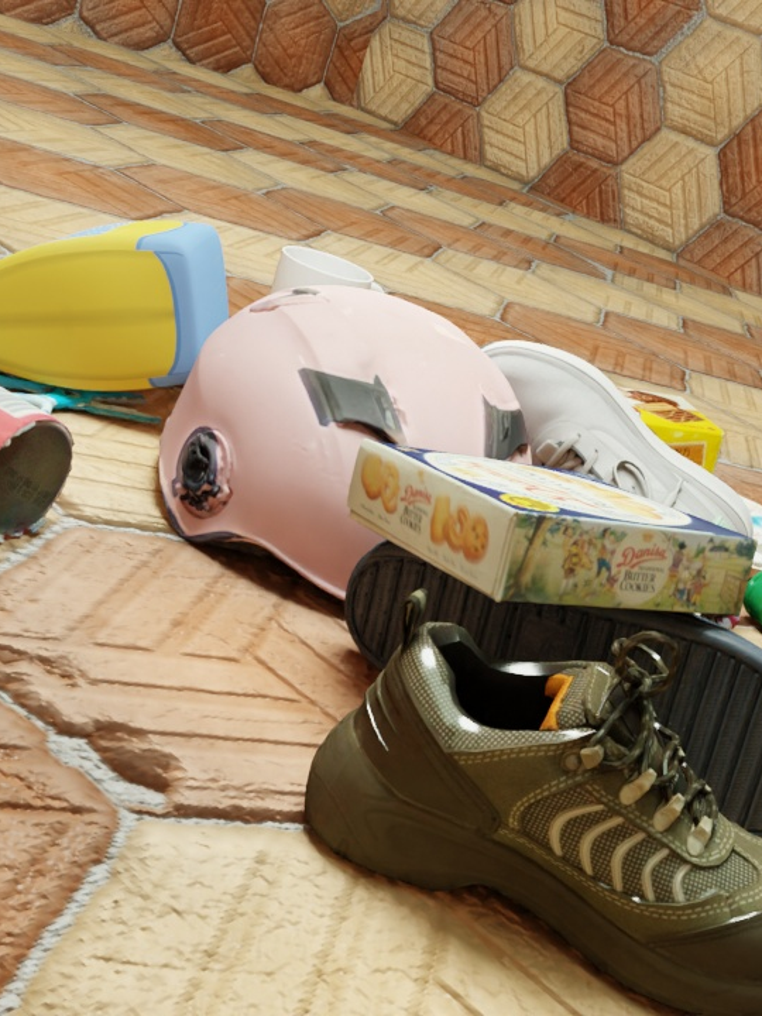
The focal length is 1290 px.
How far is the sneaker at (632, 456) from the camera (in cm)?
90.6
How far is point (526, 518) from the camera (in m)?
0.605
